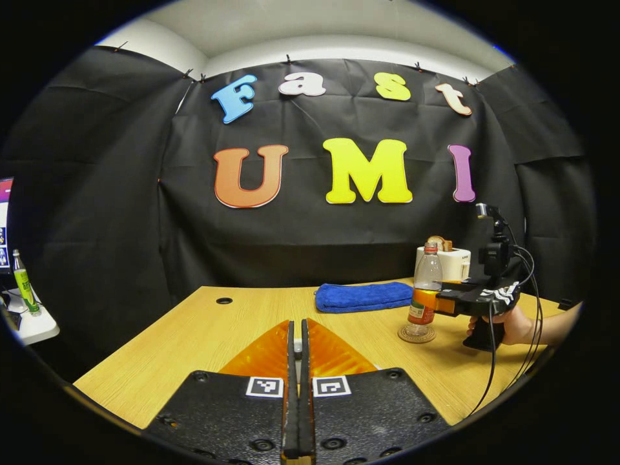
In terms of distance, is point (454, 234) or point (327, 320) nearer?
point (327, 320)

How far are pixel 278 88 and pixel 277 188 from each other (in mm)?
593

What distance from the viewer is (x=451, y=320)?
39.7cm

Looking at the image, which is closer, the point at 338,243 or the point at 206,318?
the point at 206,318

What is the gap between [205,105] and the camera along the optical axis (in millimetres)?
759

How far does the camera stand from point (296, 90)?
0.741 m

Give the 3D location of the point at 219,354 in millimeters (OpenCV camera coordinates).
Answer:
(-171, 266, 303)

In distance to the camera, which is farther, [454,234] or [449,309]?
[454,234]

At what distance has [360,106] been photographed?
732mm

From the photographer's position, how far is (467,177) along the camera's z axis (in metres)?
0.691

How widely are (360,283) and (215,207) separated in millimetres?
662

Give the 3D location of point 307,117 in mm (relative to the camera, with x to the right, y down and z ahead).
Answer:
(-5, -550, 741)

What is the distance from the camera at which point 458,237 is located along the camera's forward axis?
29.28 inches

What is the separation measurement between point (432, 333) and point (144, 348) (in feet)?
2.039

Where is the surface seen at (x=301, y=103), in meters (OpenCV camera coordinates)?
(-0.028, -0.643, 0.740)

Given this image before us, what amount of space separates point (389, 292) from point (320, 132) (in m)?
0.715

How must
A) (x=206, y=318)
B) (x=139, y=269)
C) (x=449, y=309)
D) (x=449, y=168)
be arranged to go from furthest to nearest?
(x=449, y=168) → (x=139, y=269) → (x=206, y=318) → (x=449, y=309)

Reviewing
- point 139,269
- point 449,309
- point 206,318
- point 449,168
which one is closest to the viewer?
point 449,309

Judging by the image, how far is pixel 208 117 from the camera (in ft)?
2.489

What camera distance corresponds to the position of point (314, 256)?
75.1 cm

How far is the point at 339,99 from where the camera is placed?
735mm

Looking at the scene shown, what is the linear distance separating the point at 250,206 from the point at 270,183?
127 mm

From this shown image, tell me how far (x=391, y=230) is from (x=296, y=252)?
369mm
